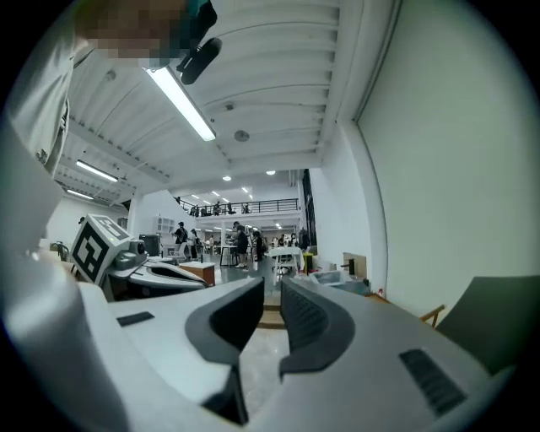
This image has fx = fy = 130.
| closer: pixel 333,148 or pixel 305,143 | pixel 333,148 |
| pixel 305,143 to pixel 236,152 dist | 5 feet |
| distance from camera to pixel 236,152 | 8 feet |
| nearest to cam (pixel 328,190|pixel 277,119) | pixel 277,119 |
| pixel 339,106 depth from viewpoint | 4 feet |
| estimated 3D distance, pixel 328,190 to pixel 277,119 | 5 feet |
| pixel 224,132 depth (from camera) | 6 feet |
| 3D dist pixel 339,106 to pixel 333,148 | 2 feet |
